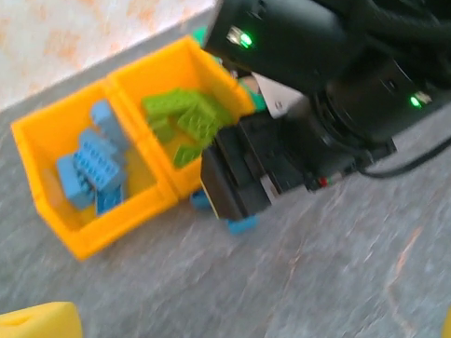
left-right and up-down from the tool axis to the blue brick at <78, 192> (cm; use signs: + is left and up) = [20.6, -11.6]
